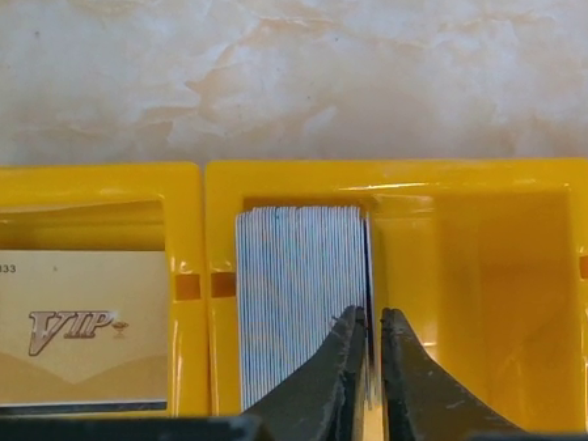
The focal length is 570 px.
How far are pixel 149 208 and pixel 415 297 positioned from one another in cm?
12.0

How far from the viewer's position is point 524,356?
0.642 ft

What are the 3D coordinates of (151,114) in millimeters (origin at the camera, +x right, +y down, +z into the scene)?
(-57, -43, 243)

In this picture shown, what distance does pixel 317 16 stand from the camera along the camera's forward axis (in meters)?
0.249

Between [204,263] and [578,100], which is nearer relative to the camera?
[204,263]

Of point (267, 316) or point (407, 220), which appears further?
point (407, 220)

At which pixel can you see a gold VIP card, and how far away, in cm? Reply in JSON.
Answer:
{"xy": [46, 329], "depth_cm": 21.3}

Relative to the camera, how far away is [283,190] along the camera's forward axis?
0.162 meters

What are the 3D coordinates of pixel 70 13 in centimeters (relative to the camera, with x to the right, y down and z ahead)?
(-8.9, -8.3, 24.6)

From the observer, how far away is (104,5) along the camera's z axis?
0.246 meters

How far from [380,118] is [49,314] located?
15.1cm

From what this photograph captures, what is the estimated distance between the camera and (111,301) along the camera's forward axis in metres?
0.214

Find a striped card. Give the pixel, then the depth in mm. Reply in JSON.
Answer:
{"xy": [300, 289], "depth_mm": 154}

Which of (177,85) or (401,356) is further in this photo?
(177,85)

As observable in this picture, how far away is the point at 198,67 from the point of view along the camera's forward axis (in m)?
0.245

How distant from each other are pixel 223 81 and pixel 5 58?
84mm

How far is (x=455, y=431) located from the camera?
0.244 ft

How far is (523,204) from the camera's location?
179mm

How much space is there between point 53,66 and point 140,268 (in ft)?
0.305
